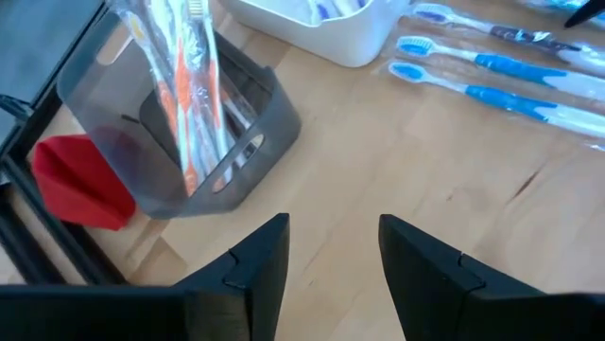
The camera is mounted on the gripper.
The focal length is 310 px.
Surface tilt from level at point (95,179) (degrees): 65
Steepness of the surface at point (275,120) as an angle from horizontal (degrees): 87
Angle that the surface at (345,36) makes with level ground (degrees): 82
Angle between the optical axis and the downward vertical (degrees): 21
